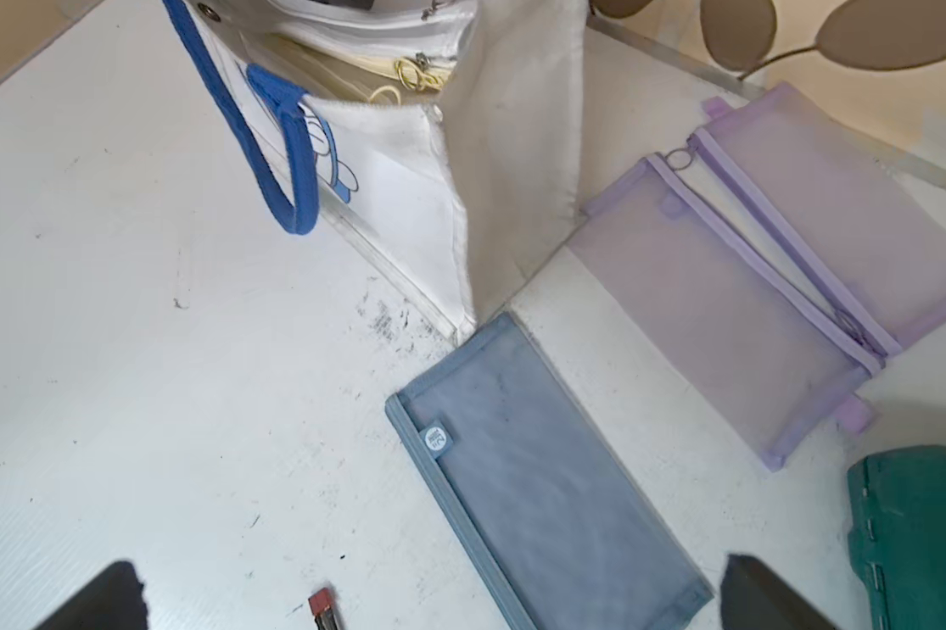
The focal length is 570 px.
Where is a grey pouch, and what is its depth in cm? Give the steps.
Position in the image: (596, 587)
Edges: (484, 582), (629, 478)
Size in pixels = √((629 − 484)² + (582 − 478)²) = 178 px
Physical size ≈ 12.0 cm
Distance from the camera = focal length × physical size / size in pixels = 570 × 12.0 / 178 = 38.4 cm
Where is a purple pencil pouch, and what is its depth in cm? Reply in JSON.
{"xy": [772, 354], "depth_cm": 42.7}
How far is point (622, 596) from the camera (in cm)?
36.9
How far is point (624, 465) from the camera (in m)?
0.402
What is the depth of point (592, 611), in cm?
36.6
